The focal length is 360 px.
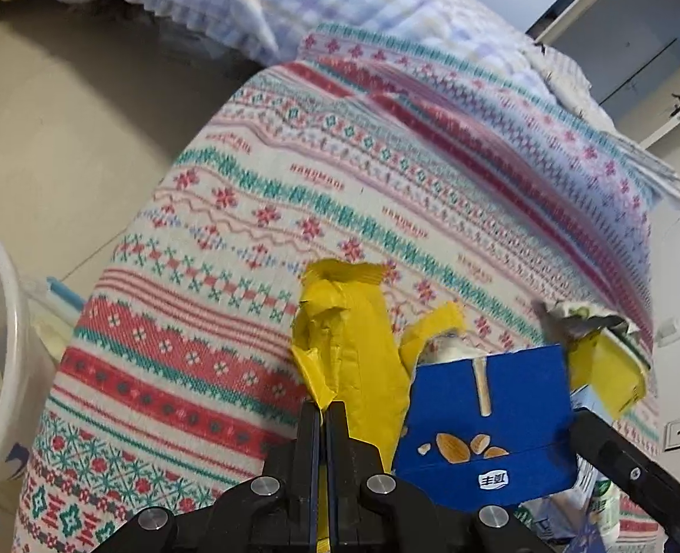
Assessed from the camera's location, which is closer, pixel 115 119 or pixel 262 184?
pixel 262 184

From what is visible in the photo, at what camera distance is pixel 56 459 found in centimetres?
11.3

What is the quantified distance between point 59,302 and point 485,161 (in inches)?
19.67

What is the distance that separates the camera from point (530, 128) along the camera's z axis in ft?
1.06

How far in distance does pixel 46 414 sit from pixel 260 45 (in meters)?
0.52

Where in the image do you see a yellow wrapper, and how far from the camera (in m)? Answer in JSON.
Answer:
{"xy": [351, 348], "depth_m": 0.128}

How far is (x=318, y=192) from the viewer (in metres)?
0.26

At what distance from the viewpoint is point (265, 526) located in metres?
0.06

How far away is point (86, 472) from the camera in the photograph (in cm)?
11.7

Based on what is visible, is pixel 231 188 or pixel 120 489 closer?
pixel 120 489

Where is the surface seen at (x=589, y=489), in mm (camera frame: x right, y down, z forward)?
(200, 157, 195)

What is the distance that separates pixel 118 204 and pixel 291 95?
0.41 m

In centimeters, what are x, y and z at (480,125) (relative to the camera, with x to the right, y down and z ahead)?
(14.7, -16.1, 33.5)

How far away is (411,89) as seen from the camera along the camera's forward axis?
1.128 ft

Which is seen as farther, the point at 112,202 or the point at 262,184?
the point at 112,202

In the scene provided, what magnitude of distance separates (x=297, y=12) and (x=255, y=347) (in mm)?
463

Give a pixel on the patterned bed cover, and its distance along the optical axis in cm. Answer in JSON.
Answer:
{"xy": [228, 253], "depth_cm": 20.7}

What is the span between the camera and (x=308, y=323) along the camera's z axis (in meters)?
0.13

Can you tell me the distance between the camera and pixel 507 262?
32.9cm
